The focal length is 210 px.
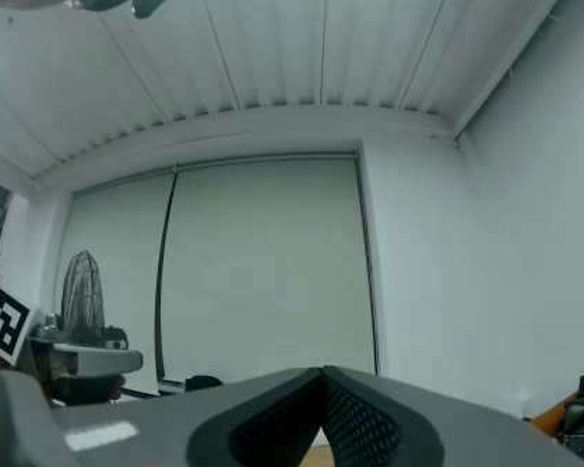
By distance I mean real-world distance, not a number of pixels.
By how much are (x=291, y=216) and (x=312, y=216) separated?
0.161 m

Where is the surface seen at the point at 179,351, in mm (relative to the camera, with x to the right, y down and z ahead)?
(-900, 877, 1405)

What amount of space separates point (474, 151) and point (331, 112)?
1.218 meters

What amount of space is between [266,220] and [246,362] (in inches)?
42.01

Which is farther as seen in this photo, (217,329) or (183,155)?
(183,155)

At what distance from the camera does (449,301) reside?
110.7cm

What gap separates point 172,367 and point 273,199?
155.4 centimetres

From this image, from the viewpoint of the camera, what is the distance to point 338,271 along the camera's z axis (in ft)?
4.774

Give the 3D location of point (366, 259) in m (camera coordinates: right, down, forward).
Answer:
(0.544, 0.183, 1.460)

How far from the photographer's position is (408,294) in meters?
1.166

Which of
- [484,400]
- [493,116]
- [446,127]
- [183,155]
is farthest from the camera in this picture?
[183,155]

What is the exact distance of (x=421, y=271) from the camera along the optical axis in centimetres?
120.0

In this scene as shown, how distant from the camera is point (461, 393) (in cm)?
88.1

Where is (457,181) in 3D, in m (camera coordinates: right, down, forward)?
(1.302, -0.466, 1.382)

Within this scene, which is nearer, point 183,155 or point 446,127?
point 446,127

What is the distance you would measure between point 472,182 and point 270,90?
1.773 meters

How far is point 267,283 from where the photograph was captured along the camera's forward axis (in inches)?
58.59

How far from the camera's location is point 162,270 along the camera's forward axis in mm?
1626

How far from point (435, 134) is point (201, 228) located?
2.105m

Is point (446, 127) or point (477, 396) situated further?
point (446, 127)

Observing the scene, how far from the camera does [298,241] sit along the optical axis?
156.2 centimetres

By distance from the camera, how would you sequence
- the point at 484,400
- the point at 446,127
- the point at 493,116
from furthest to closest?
1. the point at 446,127
2. the point at 493,116
3. the point at 484,400

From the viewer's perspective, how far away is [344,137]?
1600 millimetres
